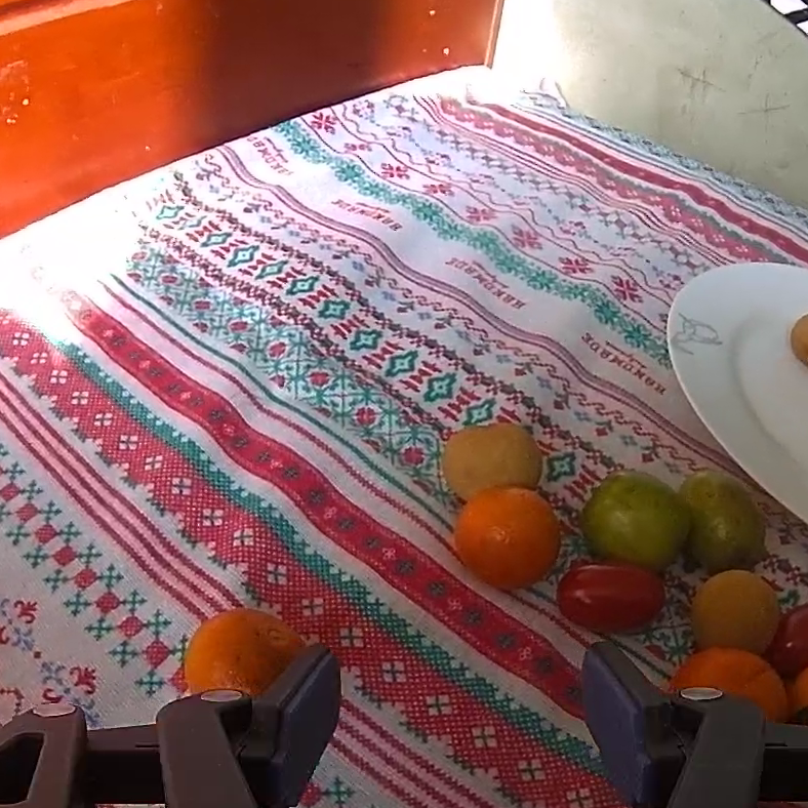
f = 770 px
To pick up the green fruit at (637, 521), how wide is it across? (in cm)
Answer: About 3.2 centimeters.
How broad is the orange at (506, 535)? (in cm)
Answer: About 2.9 centimeters.
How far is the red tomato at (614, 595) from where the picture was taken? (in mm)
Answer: About 205 millimeters.
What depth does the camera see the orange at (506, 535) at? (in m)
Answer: About 0.205 meters.
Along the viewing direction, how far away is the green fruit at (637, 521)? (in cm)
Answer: About 21.5 centimeters.
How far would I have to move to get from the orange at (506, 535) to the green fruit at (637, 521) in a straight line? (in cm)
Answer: About 3.9 centimeters.
